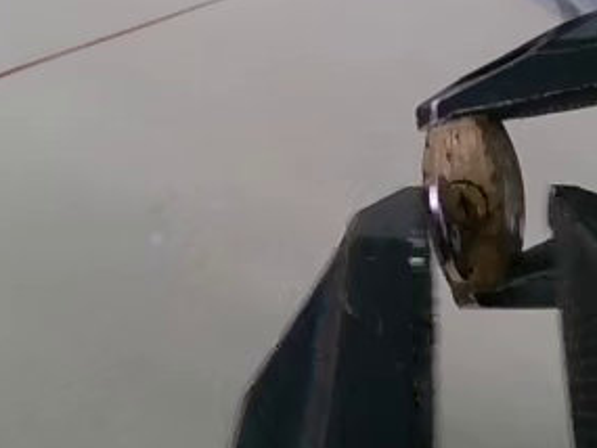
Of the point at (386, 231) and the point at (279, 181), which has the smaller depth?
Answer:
The point at (386, 231).
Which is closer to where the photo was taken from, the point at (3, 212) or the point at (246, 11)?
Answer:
Closer: the point at (3, 212)
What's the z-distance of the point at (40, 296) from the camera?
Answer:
It's 24.1cm away.
